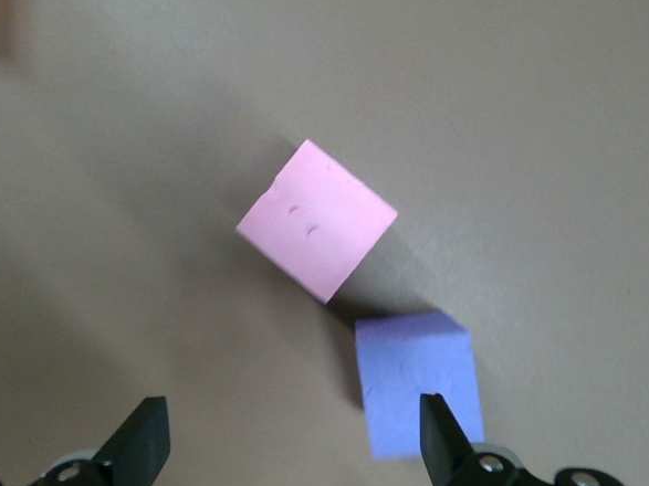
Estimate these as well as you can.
<question>Range to the pink block at (315, 220)?</question>
<answer>0.219 m</answer>
<question>distance from the spot at pixel (504, 287) to the pink block at (315, 220)?</question>
<answer>0.135 m</answer>
<question>From the camera's viewpoint, is the purple block at (417, 383) closer in than the spot at pixel (207, 239)?</question>
<answer>yes</answer>
<question>Need depth of the spot at pixel (103, 201) from the camera.</question>
<answer>0.282 m</answer>
<question>Q: distance between the purple block at (417, 383) and the spot at pixel (395, 224)?</question>
<answer>0.101 m</answer>
<question>how far between the spot at pixel (207, 239) and the spot at pixel (608, 376)</question>
<answer>0.269 m</answer>
